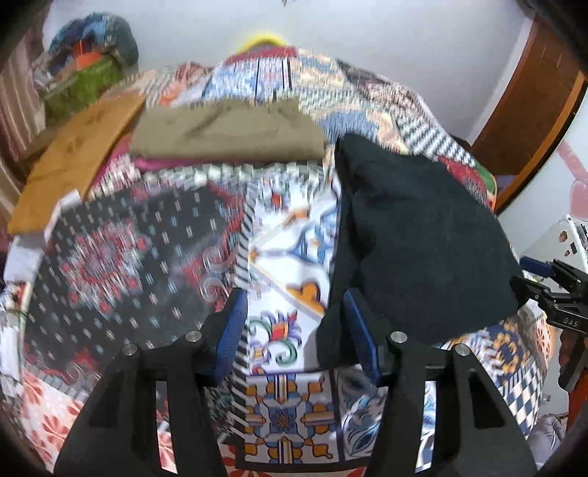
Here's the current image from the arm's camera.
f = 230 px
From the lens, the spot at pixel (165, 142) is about 26.5 cm away.
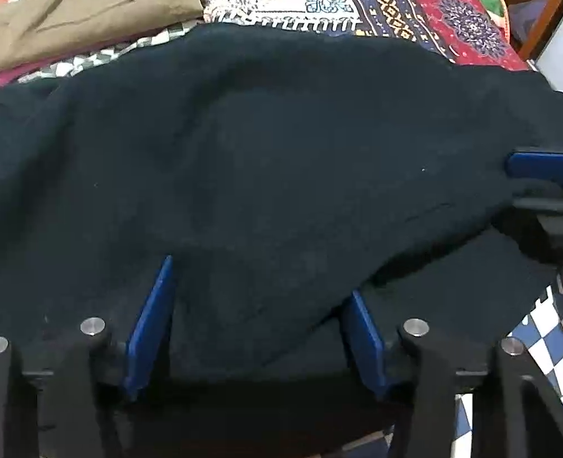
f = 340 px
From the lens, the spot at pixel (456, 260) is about 12.6 cm away.
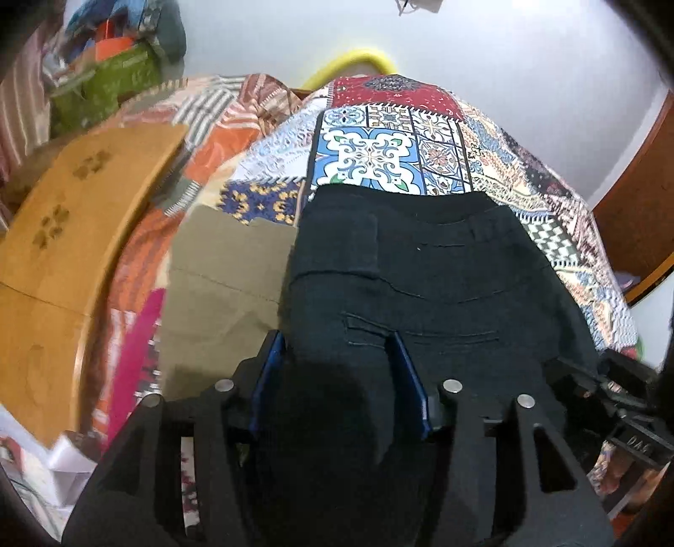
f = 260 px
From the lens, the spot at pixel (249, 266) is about 15.3 cm away.
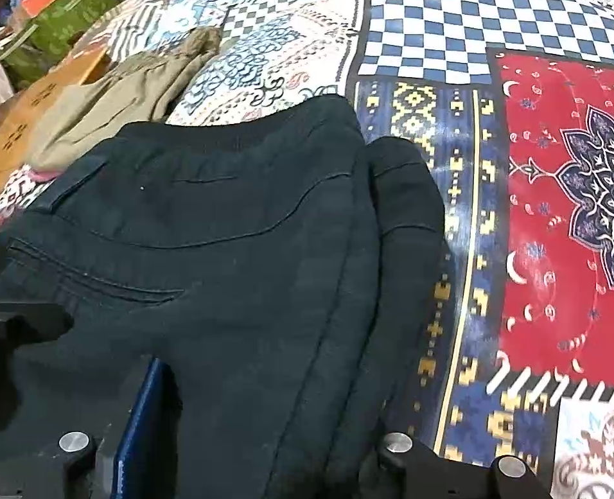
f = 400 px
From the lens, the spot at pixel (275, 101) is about 24.3 cm away.
